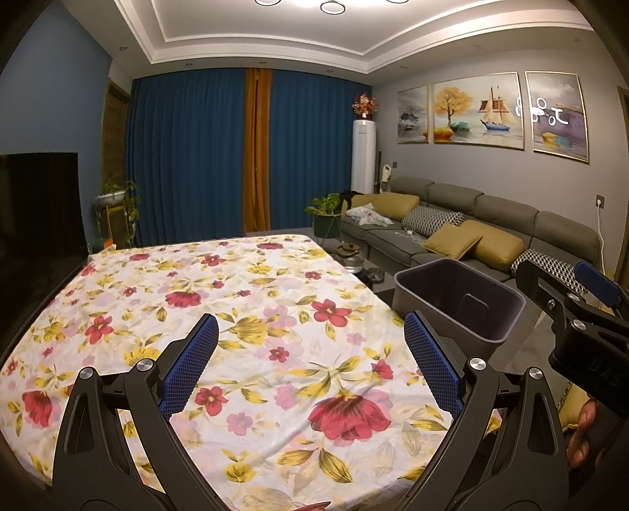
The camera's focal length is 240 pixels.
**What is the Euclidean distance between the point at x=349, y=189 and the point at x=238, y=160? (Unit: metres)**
Approximately 1.70 meters

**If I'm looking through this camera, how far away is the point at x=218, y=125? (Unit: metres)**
Approximately 2.68 meters

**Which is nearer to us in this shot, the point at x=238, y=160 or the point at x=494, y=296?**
The point at x=494, y=296

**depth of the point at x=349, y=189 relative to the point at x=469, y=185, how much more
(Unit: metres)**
Approximately 1.51 meters

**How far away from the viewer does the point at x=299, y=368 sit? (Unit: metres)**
Approximately 0.28 meters

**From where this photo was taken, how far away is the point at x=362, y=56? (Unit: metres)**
Approximately 2.42 meters

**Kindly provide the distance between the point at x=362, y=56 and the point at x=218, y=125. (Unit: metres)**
Approximately 2.19 meters

